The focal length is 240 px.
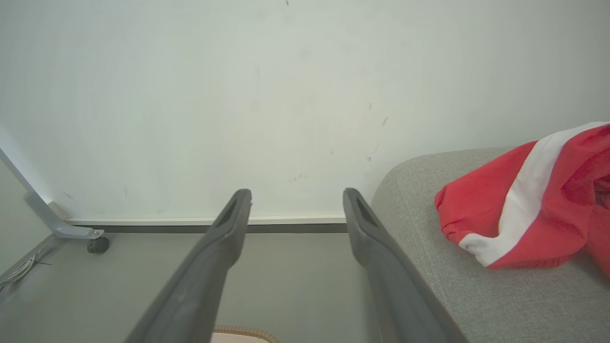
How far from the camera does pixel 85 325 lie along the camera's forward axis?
22.40 inches

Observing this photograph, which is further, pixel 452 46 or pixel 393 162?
pixel 393 162

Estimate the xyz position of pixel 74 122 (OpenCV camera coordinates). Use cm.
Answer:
(-63.4, -18.6, 60.0)

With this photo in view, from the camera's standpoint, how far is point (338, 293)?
562mm

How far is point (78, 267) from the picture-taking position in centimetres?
72.6

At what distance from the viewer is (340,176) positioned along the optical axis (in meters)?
0.59

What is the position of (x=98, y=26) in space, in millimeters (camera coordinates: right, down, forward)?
(-440, -349, 460)

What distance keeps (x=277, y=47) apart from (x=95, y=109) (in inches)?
20.01

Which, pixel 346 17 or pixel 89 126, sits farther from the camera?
pixel 89 126

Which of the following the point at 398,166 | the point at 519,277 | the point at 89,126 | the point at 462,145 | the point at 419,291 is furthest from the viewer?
the point at 89,126

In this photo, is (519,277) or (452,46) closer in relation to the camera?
(519,277)

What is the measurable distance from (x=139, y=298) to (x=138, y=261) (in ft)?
0.48

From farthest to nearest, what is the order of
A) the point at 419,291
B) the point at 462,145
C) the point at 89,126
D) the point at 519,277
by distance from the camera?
the point at 89,126 > the point at 462,145 > the point at 519,277 > the point at 419,291

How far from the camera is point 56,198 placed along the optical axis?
2.551 ft

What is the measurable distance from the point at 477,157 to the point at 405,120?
18.3cm

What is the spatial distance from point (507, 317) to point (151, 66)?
2.310 ft

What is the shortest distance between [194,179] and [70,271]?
0.55 metres

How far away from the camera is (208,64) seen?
479 millimetres

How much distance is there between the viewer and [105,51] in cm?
48.7

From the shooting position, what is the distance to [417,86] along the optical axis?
45.1 cm

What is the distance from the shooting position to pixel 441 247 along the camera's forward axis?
0.25 meters

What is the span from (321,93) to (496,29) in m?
0.33

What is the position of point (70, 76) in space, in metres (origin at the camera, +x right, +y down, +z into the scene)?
(-0.575, -0.278, 0.528)
